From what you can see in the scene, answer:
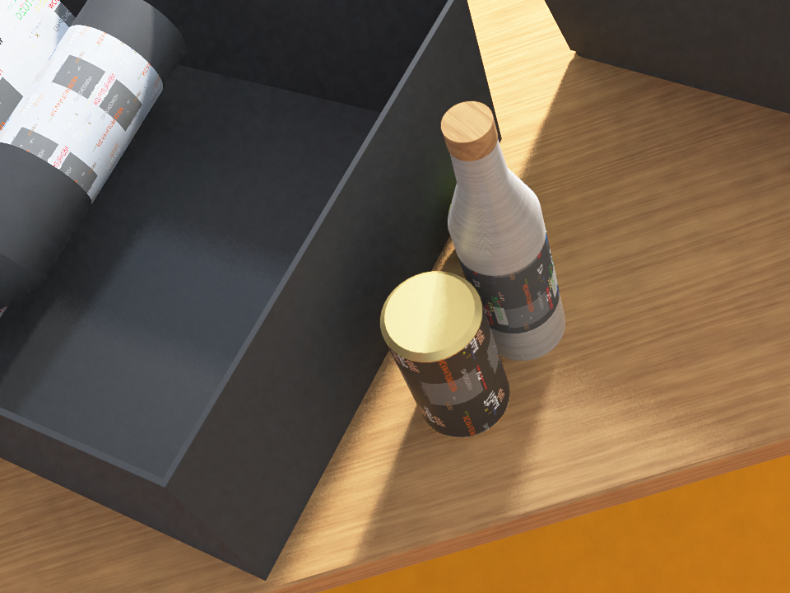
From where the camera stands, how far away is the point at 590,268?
0.833 meters

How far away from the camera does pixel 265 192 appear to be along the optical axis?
0.946m

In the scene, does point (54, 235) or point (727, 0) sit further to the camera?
point (54, 235)

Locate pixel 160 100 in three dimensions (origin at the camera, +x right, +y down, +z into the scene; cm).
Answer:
(-21.7, -18.1, 103.5)

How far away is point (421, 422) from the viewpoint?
2.623 ft

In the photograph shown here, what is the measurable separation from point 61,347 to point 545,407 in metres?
0.401

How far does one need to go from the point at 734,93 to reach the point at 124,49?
48.0cm

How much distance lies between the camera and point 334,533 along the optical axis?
77.1 cm

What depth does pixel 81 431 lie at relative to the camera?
863mm

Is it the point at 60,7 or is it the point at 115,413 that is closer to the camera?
the point at 115,413

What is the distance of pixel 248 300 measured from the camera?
890 millimetres

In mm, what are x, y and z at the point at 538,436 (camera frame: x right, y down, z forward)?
(99, 97, 772)

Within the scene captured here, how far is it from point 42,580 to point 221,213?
1.070 feet

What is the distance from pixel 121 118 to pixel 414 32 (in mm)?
241

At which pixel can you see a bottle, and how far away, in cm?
(501,238), 68.4 cm

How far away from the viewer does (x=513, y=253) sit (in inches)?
27.29

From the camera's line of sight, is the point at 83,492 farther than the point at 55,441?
Yes

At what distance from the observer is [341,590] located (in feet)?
5.192
